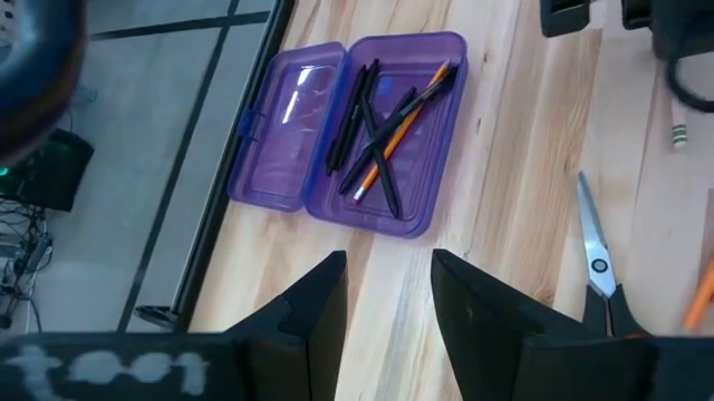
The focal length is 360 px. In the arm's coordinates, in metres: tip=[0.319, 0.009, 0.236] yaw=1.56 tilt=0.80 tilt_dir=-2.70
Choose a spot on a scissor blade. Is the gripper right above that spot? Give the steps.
Scissor blade: pixel (600, 273)
Spot straight below the gripper: (483, 311)
Gap right in the image: about 0.094 m
Gap up in the image: about 0.026 m
Image right, in the arm's axes = (cos(yaw), sin(yaw)) = (cos(1.56), sin(1.56)) = (0.011, 1.000)
Image up, in the arm's axes = (-sin(yaw), cos(yaw)) = (-1.000, 0.011)
Move = gap right * image right + gap up * image up = 0.094 * (0.011, 1.000) + 0.026 * (-1.000, 0.011) = (-0.025, 0.094) m
Goal = tip + move = (0.319, 0.009) + (-0.025, 0.094) = (0.294, 0.103) m
Length of the move = sqrt((-0.025)^2 + 0.094^2) = 0.097 m
Lined up (within 0.02 m)? 0.097 >= 0.02, so no
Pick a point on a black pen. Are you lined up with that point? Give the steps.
Black pen: pixel (385, 177)
Spot straight below the gripper: (483, 311)
Gap right in the image: about -0.082 m
Gap up in the image: about 0.138 m
Image right, in the arm's axes = (cos(yaw), sin(yaw)) = (cos(1.56), sin(1.56)) = (0.011, 1.000)
Image up, in the arm's axes = (-sin(yaw), cos(yaw)) = (-1.000, 0.011)
Move = gap right * image right + gap up * image up = -0.082 * (0.011, 1.000) + 0.138 * (-1.000, 0.011) = (-0.139, -0.080) m
Goal = tip + move = (0.319, 0.009) + (-0.139, -0.080) = (0.180, -0.071) m
Length of the move = sqrt((-0.139)^2 + (-0.080)^2) = 0.160 m
Lined up (within 0.02 m)? 0.160 >= 0.02, so no
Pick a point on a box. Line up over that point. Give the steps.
Box: pixel (279, 182)
Spot straight below the gripper: (483, 311)
Gap right in the image: about -0.228 m
Gap up in the image: about 0.164 m
Image right, in the arm's axes = (cos(yaw), sin(yaw)) = (cos(1.56), sin(1.56)) = (0.011, 1.000)
Image up, in the arm's axes = (-sin(yaw), cos(yaw)) = (-1.000, 0.011)
Move = gap right * image right + gap up * image up = -0.228 * (0.011, 1.000) + 0.164 * (-1.000, 0.011) = (-0.167, -0.226) m
Goal = tip + move = (0.319, 0.009) + (-0.167, -0.226) = (0.152, -0.217) m
Length of the move = sqrt((-0.167)^2 + (-0.226)^2) = 0.281 m
Lined up to begin with (within 0.02 m)? 0.281 >= 0.02, so no
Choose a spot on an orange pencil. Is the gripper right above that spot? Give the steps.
Orange pencil: pixel (442, 70)
Spot straight below the gripper: (483, 311)
Gap right in the image: about -0.012 m
Gap up in the image: about 0.246 m
Image right, in the arm's axes = (cos(yaw), sin(yaw)) = (cos(1.56), sin(1.56)) = (0.011, 1.000)
Image up, in the arm's axes = (-sin(yaw), cos(yaw)) = (-1.000, 0.011)
Move = gap right * image right + gap up * image up = -0.012 * (0.011, 1.000) + 0.246 * (-1.000, 0.011) = (-0.246, -0.009) m
Goal = tip + move = (0.319, 0.009) + (-0.246, -0.009) = (0.073, 0.000) m
Length of the move = sqrt((-0.246)^2 + (-0.009)^2) = 0.246 m
Lined up (within 0.02 m)? 0.246 >= 0.02, so no
